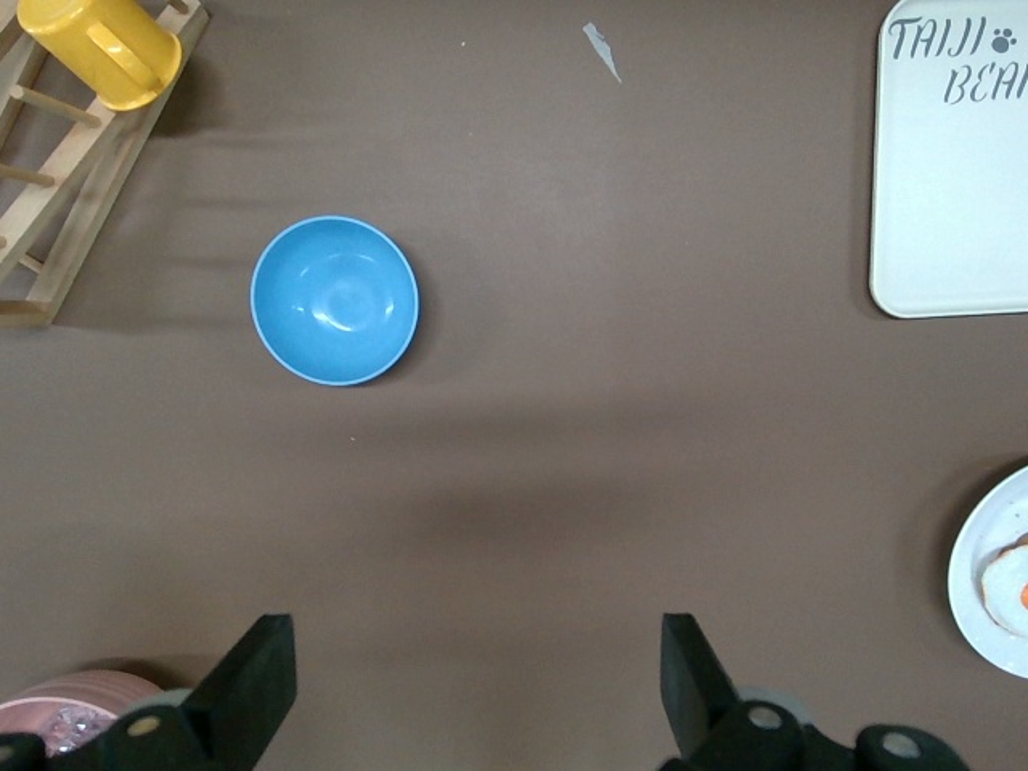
If the camera's axes are x right, y down, z forward, what are the coordinates of the egg relative to the camera, in cm?
=> (44.4, 17.1, 56.4)
